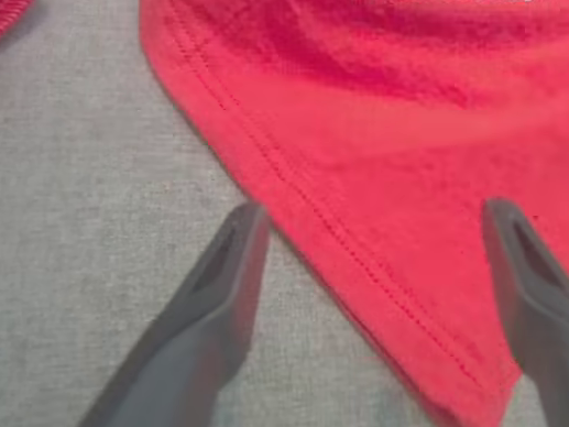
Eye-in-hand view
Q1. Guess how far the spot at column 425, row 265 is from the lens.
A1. The spot at column 425, row 265 sits about 16.7 centimetres away.

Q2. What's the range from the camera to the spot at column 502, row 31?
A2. Approximately 19.9 centimetres.

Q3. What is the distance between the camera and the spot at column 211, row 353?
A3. 8.0 centimetres from the camera.

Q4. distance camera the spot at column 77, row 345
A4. Roughly 15.0 centimetres.

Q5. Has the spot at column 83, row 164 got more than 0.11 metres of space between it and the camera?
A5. yes

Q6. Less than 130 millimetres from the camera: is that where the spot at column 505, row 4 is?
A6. no

